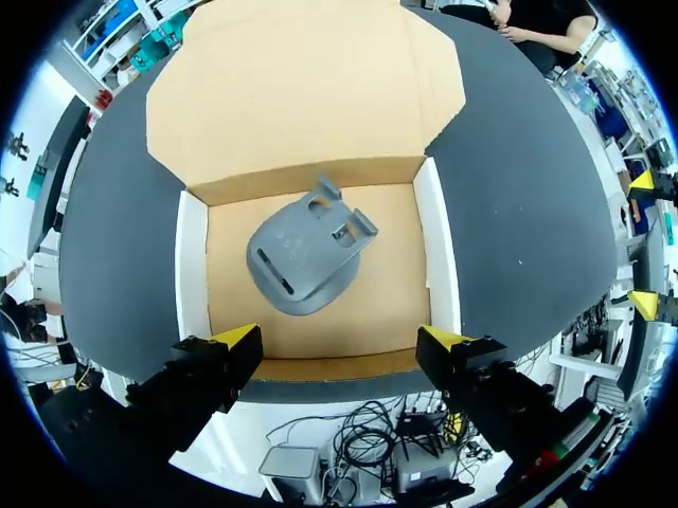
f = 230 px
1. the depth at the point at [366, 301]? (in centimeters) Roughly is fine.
The camera is 16 centimeters from the point at [366, 301].
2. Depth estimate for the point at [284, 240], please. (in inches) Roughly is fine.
That's 6 inches.
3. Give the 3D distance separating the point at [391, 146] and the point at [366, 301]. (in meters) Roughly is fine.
They're about 0.11 meters apart.
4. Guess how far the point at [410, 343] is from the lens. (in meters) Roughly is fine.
0.16 meters or so.
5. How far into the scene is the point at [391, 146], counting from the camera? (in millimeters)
Close to 142 millimeters.
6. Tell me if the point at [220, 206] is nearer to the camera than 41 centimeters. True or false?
true
